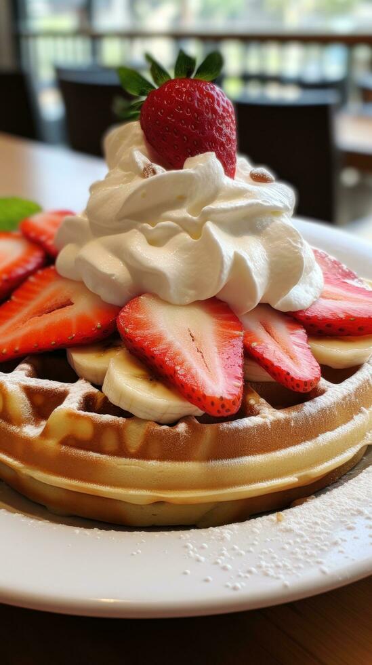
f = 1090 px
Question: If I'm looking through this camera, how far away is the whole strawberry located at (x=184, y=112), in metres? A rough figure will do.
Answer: 0.37 metres

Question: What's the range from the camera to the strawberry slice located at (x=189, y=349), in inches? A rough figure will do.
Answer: 13 inches

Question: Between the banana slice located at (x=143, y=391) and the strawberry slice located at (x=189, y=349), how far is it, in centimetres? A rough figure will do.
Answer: 2 centimetres

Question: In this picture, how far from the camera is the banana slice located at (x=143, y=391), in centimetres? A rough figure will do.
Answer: 33 centimetres

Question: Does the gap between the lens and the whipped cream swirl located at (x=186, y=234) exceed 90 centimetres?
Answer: No

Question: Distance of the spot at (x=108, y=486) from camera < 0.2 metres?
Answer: No

